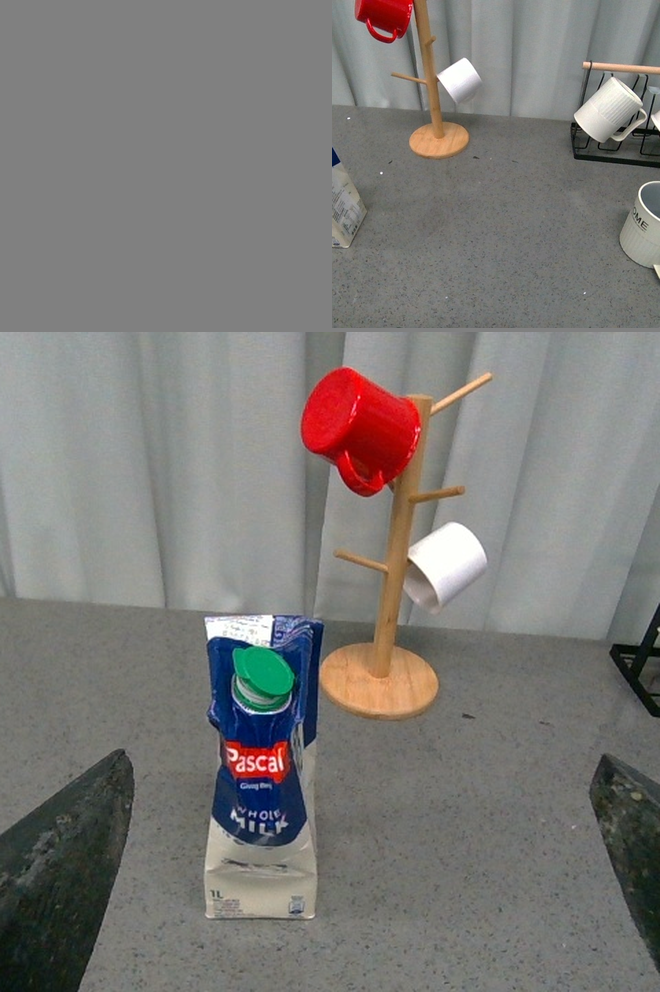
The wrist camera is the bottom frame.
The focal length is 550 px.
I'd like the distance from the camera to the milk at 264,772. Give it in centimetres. 27.1 centimetres or so.
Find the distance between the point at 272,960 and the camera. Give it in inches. Approximately 13.5 inches.
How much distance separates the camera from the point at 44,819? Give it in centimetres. Its depth is about 7.6 centimetres.
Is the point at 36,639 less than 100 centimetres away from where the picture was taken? yes
